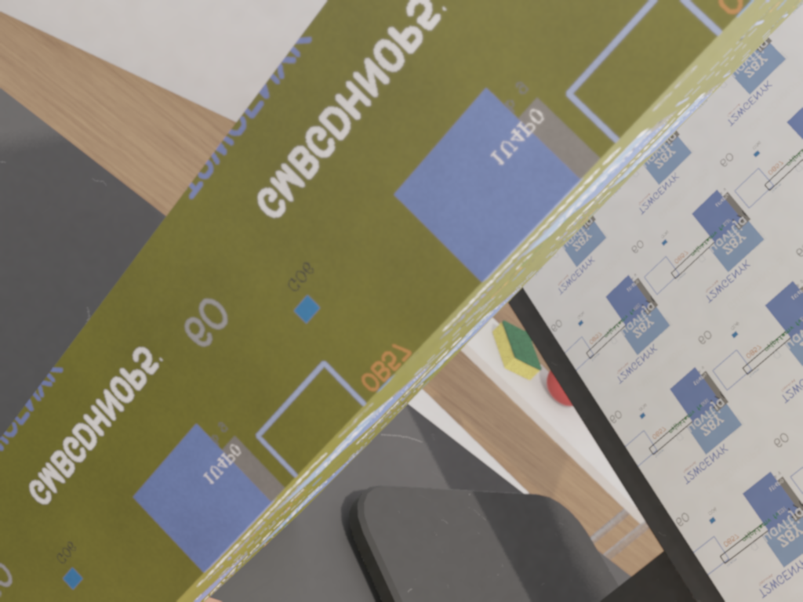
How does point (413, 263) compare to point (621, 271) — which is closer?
point (413, 263)

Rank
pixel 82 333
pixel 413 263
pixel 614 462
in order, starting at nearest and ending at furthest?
pixel 413 263
pixel 82 333
pixel 614 462

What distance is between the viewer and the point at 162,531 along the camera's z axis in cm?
23.9

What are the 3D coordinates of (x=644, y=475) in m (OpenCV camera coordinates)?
(0.104, 0.075, 0.477)

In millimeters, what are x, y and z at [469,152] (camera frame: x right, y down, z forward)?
(12, -26, 192)

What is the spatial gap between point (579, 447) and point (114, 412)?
1.685 metres

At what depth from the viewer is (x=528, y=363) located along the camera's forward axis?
6.205ft

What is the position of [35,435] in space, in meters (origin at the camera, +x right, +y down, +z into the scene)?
(-0.080, 0.030, 0.245)

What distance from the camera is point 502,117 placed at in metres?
0.189

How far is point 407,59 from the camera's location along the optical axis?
192mm

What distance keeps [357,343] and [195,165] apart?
8.091ft

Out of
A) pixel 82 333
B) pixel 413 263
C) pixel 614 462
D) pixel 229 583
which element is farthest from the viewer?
pixel 614 462

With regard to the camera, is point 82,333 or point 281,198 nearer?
point 281,198

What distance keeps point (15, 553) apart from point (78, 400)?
46mm

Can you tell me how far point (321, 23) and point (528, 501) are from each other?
0.417 metres

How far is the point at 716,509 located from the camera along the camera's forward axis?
453 mm

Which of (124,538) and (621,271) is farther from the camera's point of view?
(621,271)

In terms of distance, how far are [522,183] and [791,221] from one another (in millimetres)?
294

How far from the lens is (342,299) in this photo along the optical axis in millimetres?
209

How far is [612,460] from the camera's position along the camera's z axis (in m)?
0.490

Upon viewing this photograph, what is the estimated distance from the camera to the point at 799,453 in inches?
17.05

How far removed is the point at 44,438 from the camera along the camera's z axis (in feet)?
0.803

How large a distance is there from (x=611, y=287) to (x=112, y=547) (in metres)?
0.309
